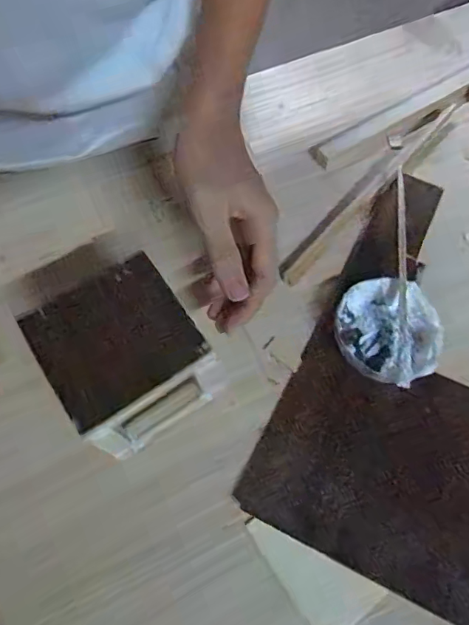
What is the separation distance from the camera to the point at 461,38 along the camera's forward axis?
1.790ft

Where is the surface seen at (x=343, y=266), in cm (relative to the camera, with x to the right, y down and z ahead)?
(9.9, -4.2, 43.1)

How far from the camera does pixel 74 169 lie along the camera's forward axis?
0.474 metres

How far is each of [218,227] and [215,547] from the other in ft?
0.743

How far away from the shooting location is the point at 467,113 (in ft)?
1.670

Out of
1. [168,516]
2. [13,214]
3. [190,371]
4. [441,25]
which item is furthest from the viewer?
[441,25]

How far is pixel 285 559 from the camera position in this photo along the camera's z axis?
1.111 feet

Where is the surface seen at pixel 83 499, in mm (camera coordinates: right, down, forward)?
(-107, 131, 347)

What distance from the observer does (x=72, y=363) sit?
1.014 ft

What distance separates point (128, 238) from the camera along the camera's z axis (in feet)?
1.530

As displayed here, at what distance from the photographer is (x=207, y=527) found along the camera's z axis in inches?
13.90

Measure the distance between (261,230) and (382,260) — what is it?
6.00 inches

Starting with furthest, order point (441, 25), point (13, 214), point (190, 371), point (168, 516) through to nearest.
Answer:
point (441, 25) → point (13, 214) → point (168, 516) → point (190, 371)

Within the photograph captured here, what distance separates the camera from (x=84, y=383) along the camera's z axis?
0.307m

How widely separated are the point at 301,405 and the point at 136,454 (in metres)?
0.132

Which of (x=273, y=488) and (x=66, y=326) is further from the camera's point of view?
(x=273, y=488)

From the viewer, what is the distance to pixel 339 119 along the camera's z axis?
679mm

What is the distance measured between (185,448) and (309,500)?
0.099 metres

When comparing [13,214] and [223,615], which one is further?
[13,214]

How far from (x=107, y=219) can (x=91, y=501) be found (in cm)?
25.9

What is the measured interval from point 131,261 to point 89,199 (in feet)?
0.566

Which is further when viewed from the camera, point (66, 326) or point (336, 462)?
point (336, 462)

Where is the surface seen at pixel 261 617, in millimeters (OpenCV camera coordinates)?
(18, 207, 334)
